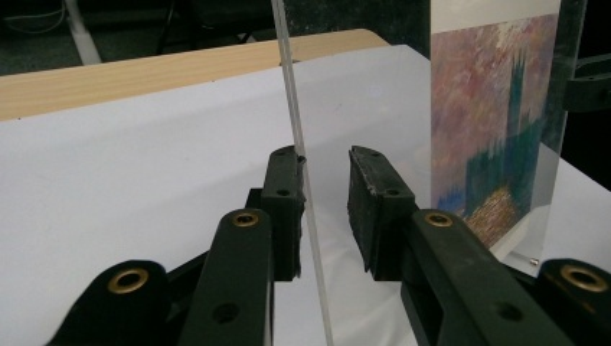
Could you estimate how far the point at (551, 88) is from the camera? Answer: 21.9 cm
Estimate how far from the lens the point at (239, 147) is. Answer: 33.8 cm
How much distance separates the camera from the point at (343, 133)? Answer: 12.1 cm
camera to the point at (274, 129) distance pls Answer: 36.9 cm
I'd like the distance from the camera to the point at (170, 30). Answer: 134.0 cm
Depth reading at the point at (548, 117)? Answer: 21.5 cm
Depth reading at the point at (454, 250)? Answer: 6.5 cm
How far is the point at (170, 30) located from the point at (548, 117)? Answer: 146.9 cm
